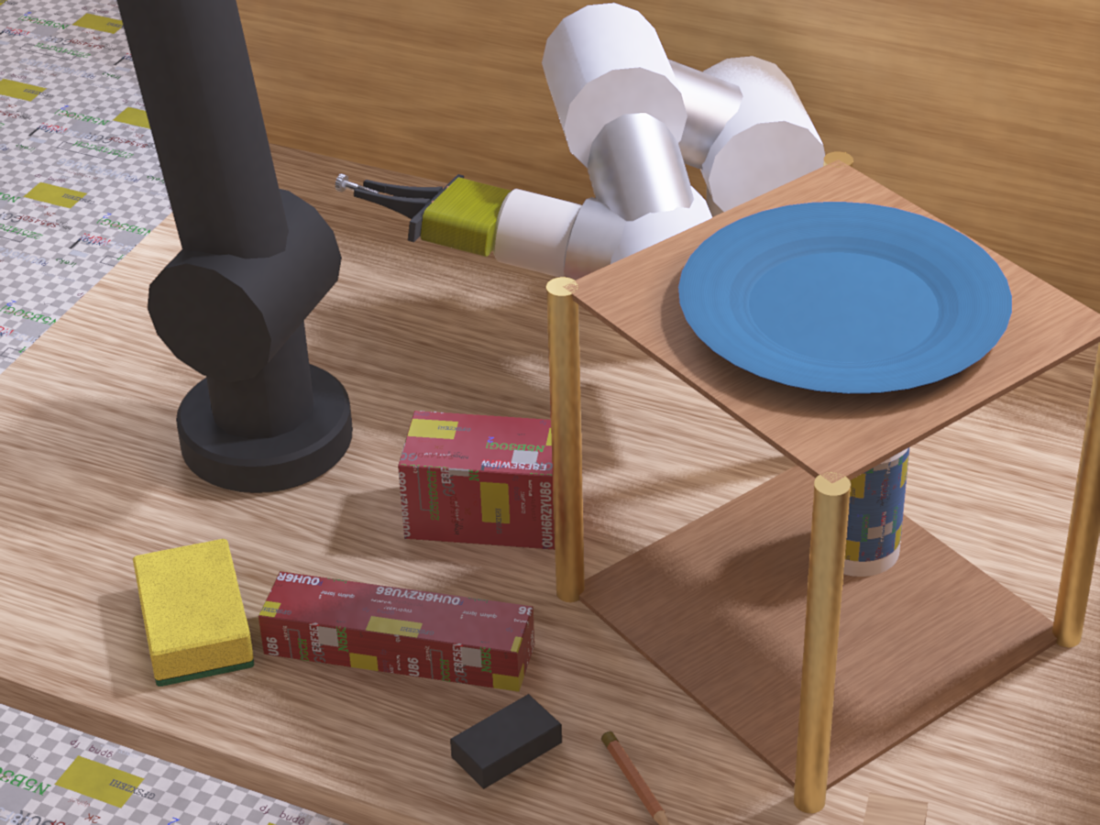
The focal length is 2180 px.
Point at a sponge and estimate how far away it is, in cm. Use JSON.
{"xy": [192, 612], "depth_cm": 158.5}
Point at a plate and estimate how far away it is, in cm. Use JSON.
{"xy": [845, 297], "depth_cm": 144.3}
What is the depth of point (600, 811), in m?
1.472
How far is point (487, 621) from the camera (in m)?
1.563
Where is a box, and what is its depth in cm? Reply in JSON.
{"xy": [478, 480], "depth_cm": 164.6}
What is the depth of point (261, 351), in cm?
165.0
